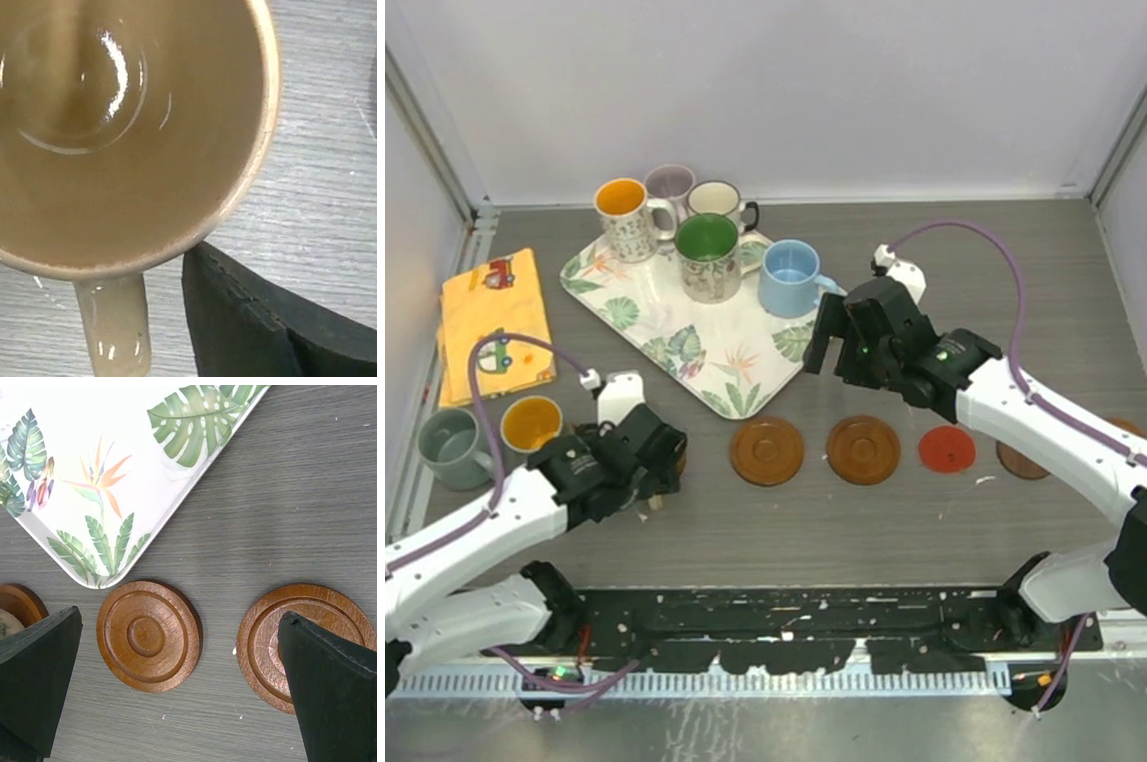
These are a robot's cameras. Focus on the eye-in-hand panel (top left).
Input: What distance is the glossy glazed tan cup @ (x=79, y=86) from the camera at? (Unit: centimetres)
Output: Roughly 18.9 cm.
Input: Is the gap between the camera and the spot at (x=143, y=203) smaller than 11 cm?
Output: no
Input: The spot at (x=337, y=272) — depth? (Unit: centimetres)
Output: Roughly 24.6 cm.
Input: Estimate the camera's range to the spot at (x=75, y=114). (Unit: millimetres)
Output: Maybe 191 mm.
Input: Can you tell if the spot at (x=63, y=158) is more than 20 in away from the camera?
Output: no
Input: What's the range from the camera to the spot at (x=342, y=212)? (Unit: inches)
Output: Around 9.5 in.
